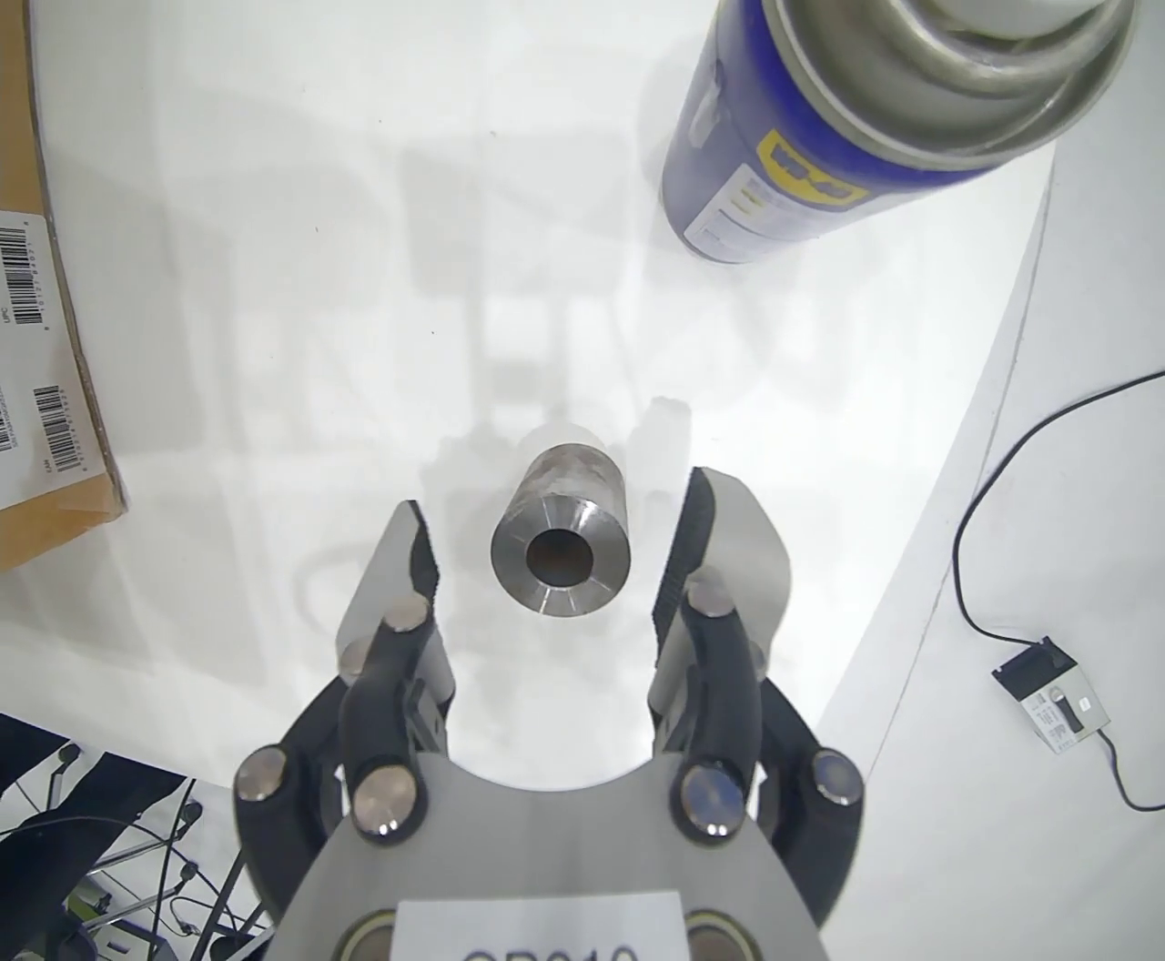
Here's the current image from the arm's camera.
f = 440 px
Operator: With a dark bar growing down from the image's top, would the short silvery metal cylinder at pixel (560, 551) stay uncovered longer than the spray can at pixel (819, 115)?
Robot: yes
Operator: If I put my fingers on the right side of the spray can at pixel (819, 115), from the camera's view, are they between the spray can at pixel (819, 115) and the short silvery metal cylinder at pixel (560, 551)?
Robot: no
Operator: If the arm swaps the places of the short silvery metal cylinder at pixel (560, 551) and the spray can at pixel (819, 115), which way does the spray can at pixel (819, 115) travel in the image, right or left?
Robot: left
